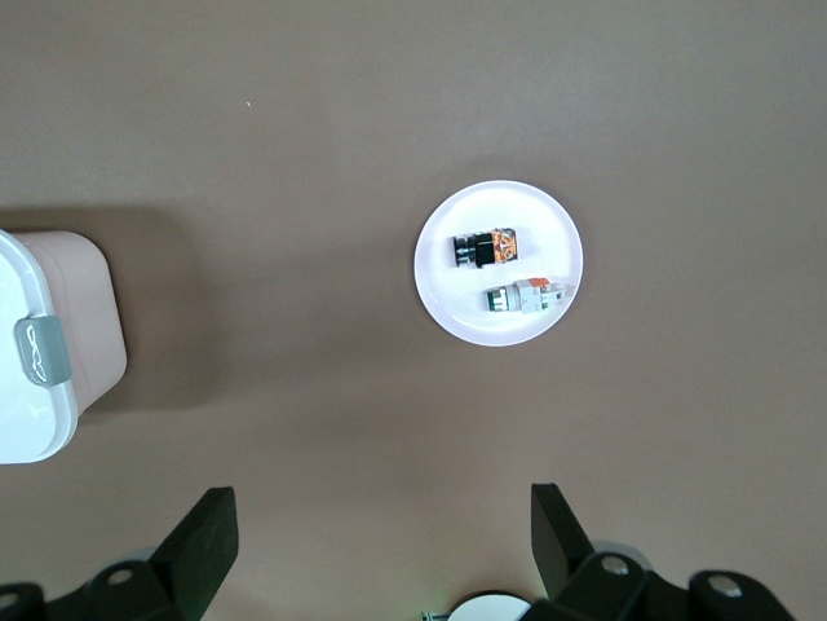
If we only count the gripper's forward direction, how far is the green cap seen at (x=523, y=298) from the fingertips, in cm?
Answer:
38.1 centimetres
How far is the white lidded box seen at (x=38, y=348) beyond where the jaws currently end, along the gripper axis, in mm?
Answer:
290 millimetres
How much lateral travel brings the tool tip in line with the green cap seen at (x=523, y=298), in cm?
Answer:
right by 13.0 centimetres
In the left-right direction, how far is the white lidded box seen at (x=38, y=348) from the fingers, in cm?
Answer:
left by 33.0 centimetres
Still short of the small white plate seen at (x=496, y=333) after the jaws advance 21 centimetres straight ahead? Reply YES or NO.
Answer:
YES
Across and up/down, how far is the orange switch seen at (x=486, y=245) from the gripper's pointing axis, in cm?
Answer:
right by 8.8 centimetres / up by 8.8 centimetres
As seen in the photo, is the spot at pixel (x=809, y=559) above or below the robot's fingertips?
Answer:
below
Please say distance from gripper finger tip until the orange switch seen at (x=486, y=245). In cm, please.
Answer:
39.8 centimetres
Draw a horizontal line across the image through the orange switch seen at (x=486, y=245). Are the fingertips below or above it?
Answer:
below
